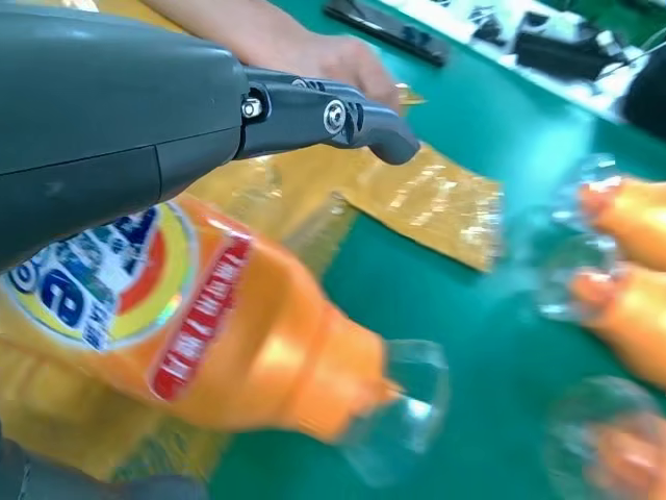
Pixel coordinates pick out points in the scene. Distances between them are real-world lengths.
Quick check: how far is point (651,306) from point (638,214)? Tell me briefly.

roughly 11.7 cm

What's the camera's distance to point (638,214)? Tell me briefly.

Roughly 37.7 cm.

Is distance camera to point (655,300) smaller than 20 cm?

No.

